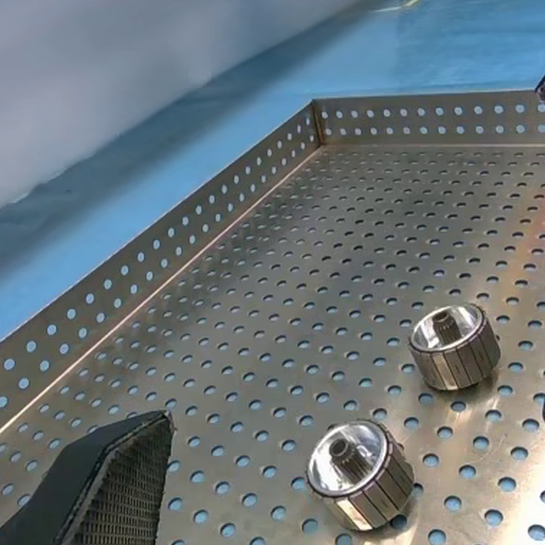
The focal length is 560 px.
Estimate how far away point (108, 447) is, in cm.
8.1
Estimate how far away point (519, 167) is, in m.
0.398
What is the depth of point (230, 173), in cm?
43.0
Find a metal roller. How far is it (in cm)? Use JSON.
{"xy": [455, 348], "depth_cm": 24.5}
